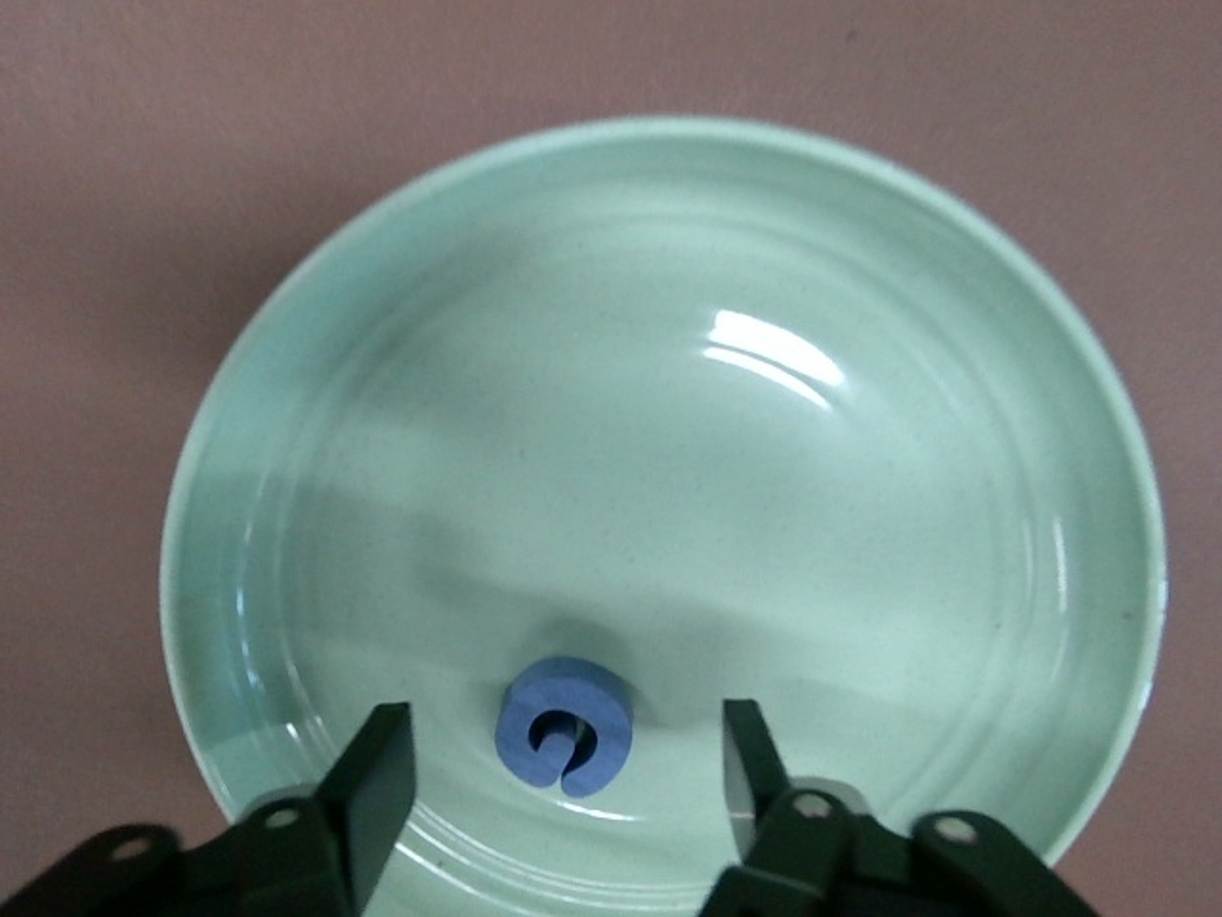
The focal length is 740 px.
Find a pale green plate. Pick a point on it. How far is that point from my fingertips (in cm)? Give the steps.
Where the fingertips would meet: at (566, 730), depth ≈ 16.4 cm
Pale green plate: at (694, 405), depth ≈ 15.5 cm
Forward = object depth - fingertip depth = 15.5 - 16.4 = -0.9 cm
Right of the fingertips ≈ 2.7 cm
Down from the fingertips ≈ -7.1 cm
Straight-line distance = sqrt(forward^2 + right^2 + down^2) = sqrt((-0.9)^2 + 2.7^2 + (-7.1)^2) = 7.6 cm
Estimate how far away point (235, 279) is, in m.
0.15
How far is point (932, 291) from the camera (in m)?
0.14
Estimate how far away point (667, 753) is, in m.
0.17
